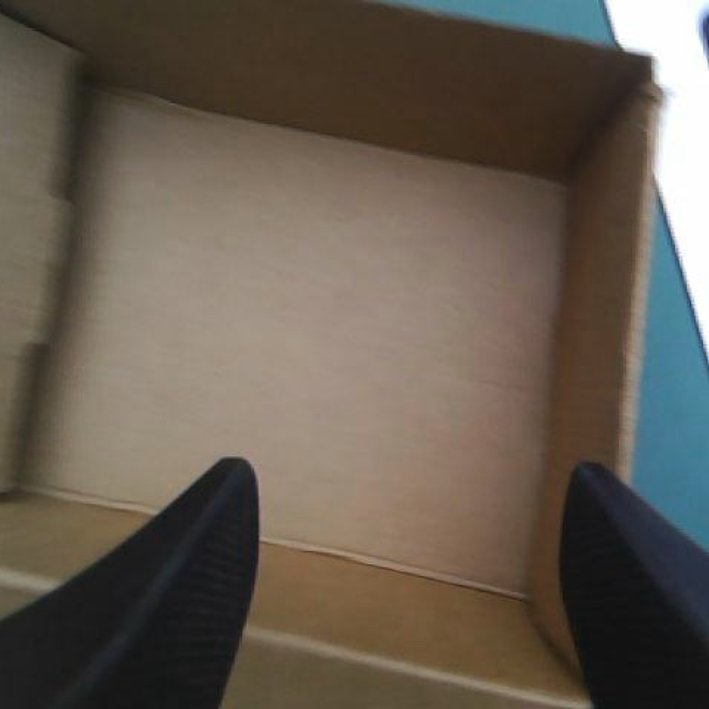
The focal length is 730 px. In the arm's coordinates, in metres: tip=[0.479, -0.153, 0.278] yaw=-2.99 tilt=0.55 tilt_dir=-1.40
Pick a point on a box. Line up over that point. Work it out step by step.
Box: at (362, 217)
Going straight down, the gripper lands at: (407, 481)
Gap right in the picture ≈ -0.022 m
Gap up in the picture ≈ 0.117 m
Picture right, in the arm's axes = (cos(yaw), sin(yaw)) = (cos(-2.99), sin(-2.99)) = (-0.989, -0.151)
Picture up, in the arm's axes = (-sin(yaw), cos(yaw)) = (0.151, -0.989)
Move = gap right × picture right + gap up × picture up = -0.022 × (-0.989, -0.151) + 0.117 × (0.151, -0.989) = (0.039, -0.112) m
New position = tip + move = (0.479, -0.153) + (0.039, -0.112) = (0.518, -0.265) m
Distance to move = √(0.039² + (-0.112)²) = 0.119 m
Lined up before moving (within 0.02 m)? 0.119 ≥ 0.02, so no
